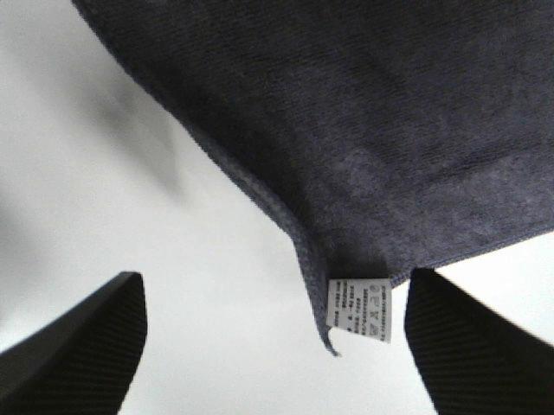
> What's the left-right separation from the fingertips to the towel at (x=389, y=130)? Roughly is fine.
Right by 42 millimeters.
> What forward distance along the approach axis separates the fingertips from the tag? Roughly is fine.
Roughly 43 millimeters.
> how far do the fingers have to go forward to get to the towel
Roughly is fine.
Roughly 48 millimeters.
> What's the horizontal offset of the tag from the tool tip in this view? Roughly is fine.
Right by 35 millimeters.
